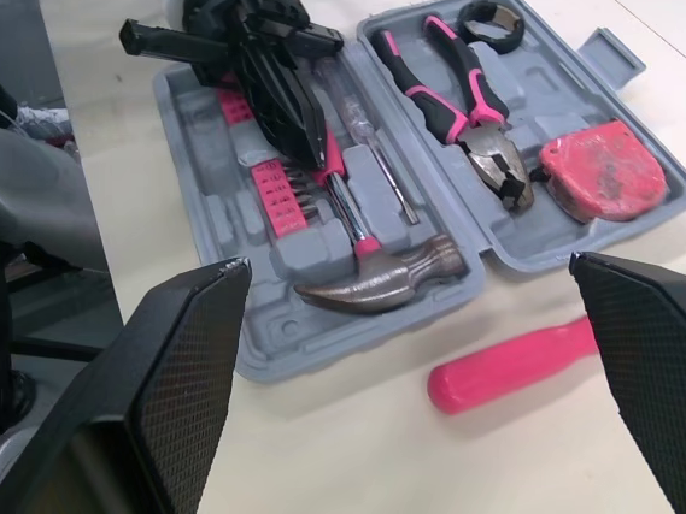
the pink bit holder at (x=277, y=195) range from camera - 23.8 centimeters
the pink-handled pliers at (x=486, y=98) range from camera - 27.4 centimeters
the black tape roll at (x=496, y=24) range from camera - 32.7 centimeters
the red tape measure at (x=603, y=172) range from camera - 24.6 centimeters
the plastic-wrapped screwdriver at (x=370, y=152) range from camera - 25.8 centimeters
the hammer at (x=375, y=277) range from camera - 21.4 centimeters
